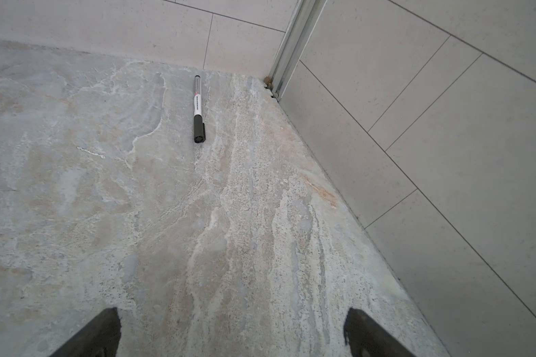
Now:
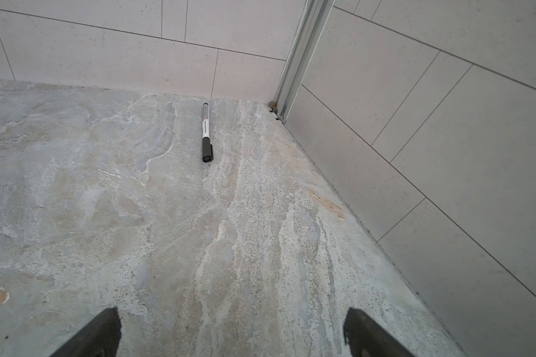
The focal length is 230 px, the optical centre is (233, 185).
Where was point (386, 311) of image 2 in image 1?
[373, 300]
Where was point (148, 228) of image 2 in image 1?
[136, 215]
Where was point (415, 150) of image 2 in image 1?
[412, 140]
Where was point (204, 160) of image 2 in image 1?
[196, 140]
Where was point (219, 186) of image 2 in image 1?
[211, 170]
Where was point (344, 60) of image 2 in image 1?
[347, 37]
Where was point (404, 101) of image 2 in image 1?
[407, 88]
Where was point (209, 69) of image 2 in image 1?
[202, 37]
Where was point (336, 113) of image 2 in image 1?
[335, 95]
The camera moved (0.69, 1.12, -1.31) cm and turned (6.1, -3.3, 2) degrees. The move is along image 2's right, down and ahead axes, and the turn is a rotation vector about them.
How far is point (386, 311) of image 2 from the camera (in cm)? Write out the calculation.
Same point in image 1: (373, 300)
Lens distortion: small, but non-square pixels can throw off triangulation
Depth ≈ 20.6 cm
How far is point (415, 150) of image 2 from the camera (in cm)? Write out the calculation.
Same point in image 1: (412, 140)
Lens distortion: small
Without the rotation = (412, 140) rotated by (-6.1, 3.3, -2) degrees = (430, 157)
Parallax in x = 430 - 415 = 15 px
Pixels from centre = 430 - 233 = 197 px
Depth = (focal length · move right - pixels from centre · move ahead) / parallax = (230 · 0.69 - 197 · (-1.31)) / 15 = (158.7 - (-258.07)) / 15 = 416.77 / 15 = 27.8 cm
